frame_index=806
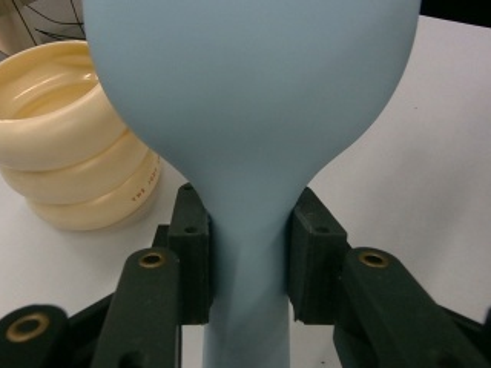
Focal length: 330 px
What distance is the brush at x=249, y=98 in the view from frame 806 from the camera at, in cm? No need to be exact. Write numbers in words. Six centimetres.
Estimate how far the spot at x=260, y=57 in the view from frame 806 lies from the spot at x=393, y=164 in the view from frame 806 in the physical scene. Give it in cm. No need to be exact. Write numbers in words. Twenty-four centimetres.
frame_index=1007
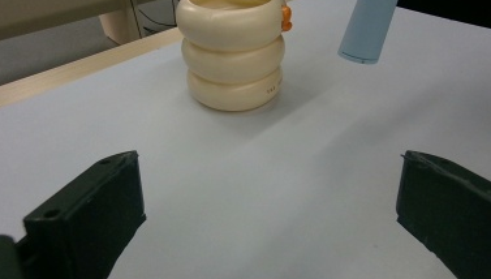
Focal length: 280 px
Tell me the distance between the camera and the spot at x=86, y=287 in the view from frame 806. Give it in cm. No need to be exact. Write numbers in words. Twenty-one centimetres.
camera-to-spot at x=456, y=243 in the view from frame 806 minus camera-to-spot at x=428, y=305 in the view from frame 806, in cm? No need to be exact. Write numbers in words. Eighteen centimetres.
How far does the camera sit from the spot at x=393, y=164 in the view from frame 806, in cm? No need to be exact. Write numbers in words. Twenty-seven centimetres.
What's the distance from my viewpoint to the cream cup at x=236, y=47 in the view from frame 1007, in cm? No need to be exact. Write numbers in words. Twenty-four centimetres.
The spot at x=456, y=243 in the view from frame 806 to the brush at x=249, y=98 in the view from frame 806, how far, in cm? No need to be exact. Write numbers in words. Twenty-two centimetres.
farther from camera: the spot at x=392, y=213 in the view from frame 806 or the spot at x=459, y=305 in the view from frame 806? The spot at x=392, y=213 in the view from frame 806.
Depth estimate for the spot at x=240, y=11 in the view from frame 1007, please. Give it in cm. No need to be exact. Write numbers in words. Twenty-three centimetres.
